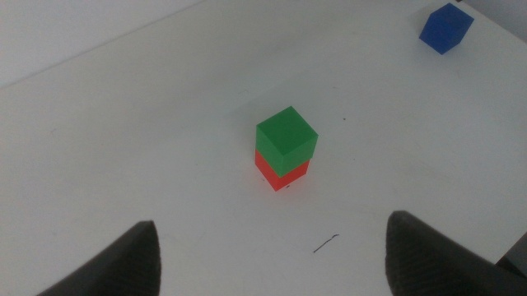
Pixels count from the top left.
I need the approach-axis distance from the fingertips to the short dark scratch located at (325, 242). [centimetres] 26.9
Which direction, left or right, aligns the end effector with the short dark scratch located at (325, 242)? right
